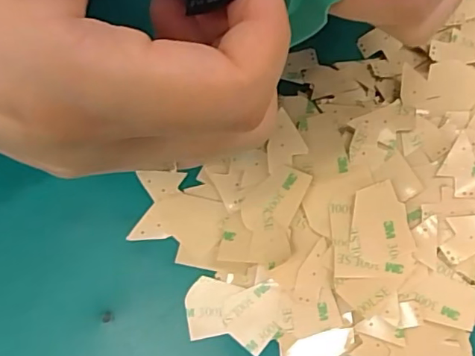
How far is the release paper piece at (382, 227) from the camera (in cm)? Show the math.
Edges: (375, 184), (397, 272)
Actual span ≈ 3.5 cm
Apparent span = √((397 − 375)² + (272 − 184)²) = 91 px
Focal length ≈ 520 px
Distance from the camera = focal length × actual span ÷ apparent span = 520 × 3.5 ÷ 91 = 20.0 cm
